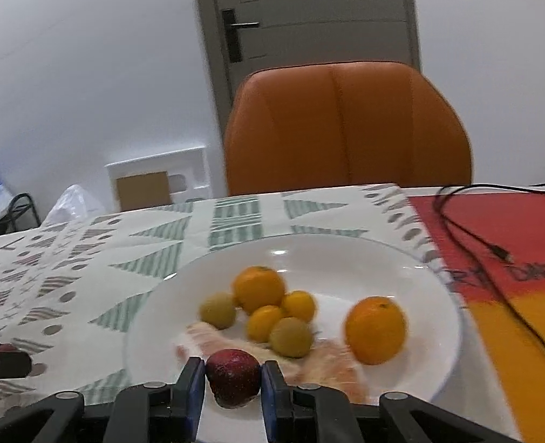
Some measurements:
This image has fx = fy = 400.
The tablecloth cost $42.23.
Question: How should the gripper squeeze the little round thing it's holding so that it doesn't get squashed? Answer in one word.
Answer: Gently

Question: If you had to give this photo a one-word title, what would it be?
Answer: Fruit

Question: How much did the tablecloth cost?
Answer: The tablecloth cost $42.23.

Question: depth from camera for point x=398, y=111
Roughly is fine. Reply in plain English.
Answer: About 748 mm.

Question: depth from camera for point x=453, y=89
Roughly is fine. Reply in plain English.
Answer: Around 1316 mm.

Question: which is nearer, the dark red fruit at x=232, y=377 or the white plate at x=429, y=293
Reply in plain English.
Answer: Looks like the dark red fruit.

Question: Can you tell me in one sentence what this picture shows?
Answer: A black gripper holds a small dark red, round, bumpy item in front of a white plate with fruit-like objects on a patterned tablecloth, with a brown-orange chair and a grey door behind.

